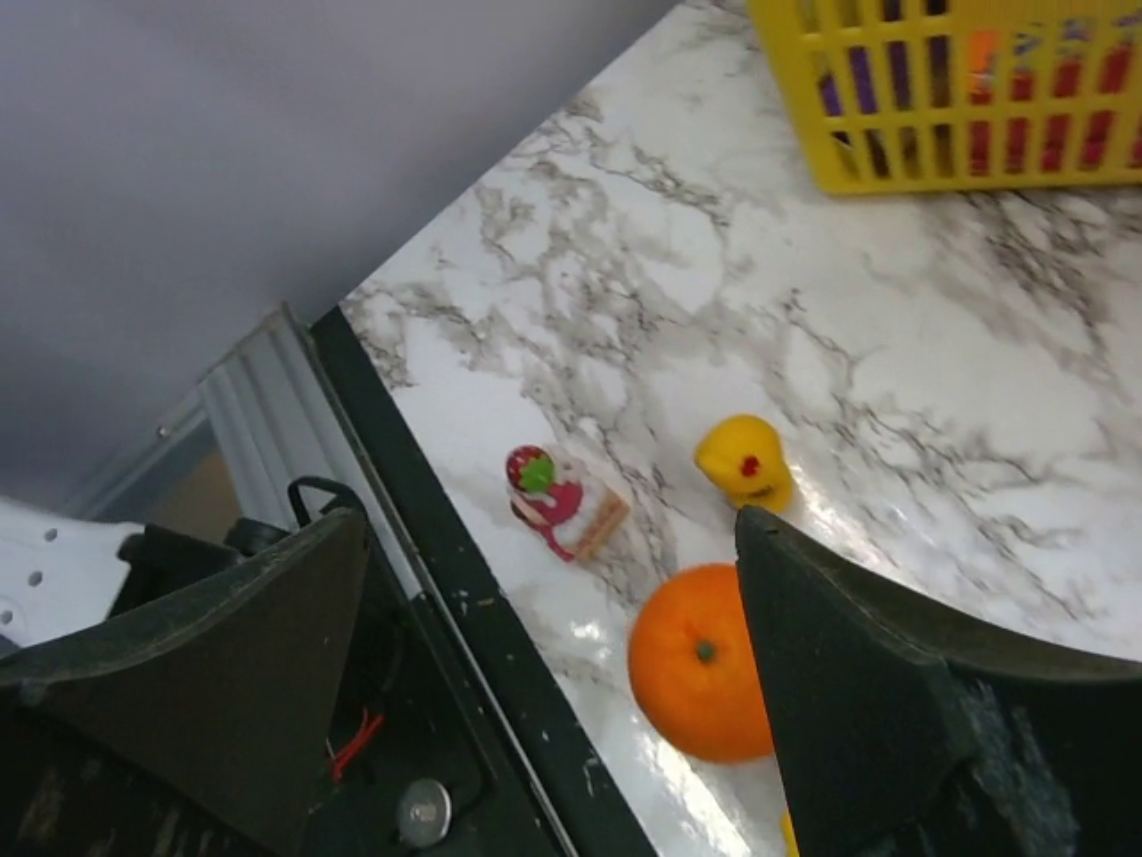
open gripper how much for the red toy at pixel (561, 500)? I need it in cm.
Around 4 cm
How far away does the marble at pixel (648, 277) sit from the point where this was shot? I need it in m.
Around 0.41 m
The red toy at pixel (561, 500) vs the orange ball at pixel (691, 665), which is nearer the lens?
The orange ball
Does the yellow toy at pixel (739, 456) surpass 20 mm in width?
Yes
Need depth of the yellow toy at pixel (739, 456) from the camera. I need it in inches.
Around 11 in
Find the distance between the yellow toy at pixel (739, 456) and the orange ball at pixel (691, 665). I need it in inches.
Around 3 in
